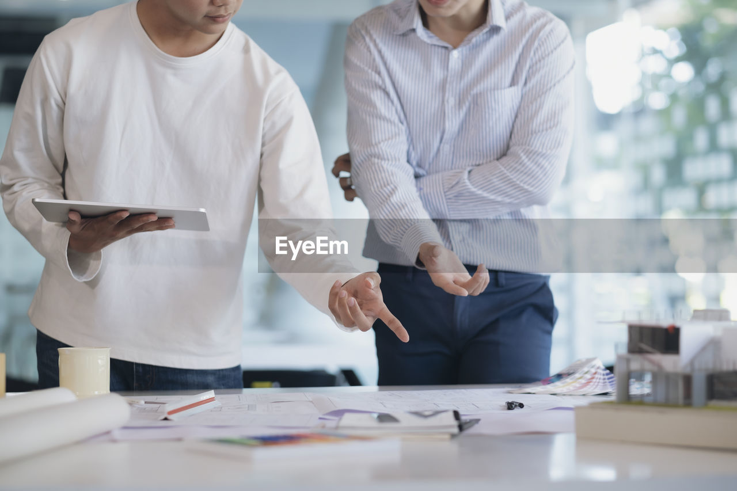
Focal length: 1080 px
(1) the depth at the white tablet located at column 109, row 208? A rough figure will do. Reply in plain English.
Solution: The distance between the lens and the white tablet located at column 109, row 208 is 1.68 m.
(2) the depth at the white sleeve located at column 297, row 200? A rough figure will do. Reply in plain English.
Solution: The distance between the lens and the white sleeve located at column 297, row 200 is 1.95 m.
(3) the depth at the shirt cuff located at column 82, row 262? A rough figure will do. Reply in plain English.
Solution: The distance between the lens and the shirt cuff located at column 82, row 262 is 1.86 m.
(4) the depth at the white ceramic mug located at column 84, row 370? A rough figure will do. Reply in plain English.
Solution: The distance between the lens and the white ceramic mug located at column 84, row 370 is 1.59 m.
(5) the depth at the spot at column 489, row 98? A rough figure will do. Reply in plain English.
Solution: The distance between the lens and the spot at column 489, row 98 is 2.11 m.
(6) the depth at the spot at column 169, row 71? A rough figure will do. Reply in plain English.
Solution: The distance between the lens and the spot at column 169, row 71 is 1.98 m.
